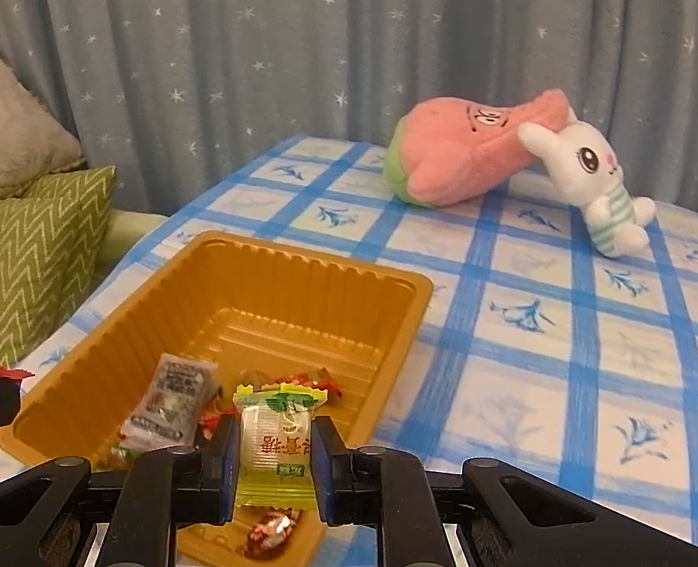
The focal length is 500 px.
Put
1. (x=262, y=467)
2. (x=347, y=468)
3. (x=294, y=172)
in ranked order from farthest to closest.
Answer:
(x=294, y=172) > (x=262, y=467) > (x=347, y=468)

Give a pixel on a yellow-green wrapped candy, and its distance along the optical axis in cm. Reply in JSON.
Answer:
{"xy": [279, 440], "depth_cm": 13.8}

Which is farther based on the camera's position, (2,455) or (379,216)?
(379,216)

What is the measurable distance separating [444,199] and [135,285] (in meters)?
0.37

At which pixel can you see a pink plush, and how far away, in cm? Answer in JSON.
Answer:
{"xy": [473, 148], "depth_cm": 57.5}

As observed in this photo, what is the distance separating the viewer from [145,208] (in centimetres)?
119.0

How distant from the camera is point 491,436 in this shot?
0.35 m

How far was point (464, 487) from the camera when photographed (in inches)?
3.49

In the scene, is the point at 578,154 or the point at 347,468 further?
the point at 578,154

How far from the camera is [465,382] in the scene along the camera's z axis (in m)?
0.40

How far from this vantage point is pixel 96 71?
982mm

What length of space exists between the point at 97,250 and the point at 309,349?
0.75m

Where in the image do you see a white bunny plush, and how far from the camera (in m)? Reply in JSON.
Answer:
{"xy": [597, 182], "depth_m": 0.516}

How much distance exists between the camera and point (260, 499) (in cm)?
13.3

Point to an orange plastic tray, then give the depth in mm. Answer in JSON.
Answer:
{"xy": [384, 304], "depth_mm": 416}

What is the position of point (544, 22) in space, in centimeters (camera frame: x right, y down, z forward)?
(29.3, -37.3, 63.0)

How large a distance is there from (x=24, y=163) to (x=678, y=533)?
124.0 cm

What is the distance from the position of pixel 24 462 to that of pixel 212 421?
12.7 cm

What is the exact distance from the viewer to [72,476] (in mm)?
76

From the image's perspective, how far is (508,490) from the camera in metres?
0.08

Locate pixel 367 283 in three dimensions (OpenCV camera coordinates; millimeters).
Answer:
(15, 0, 416)
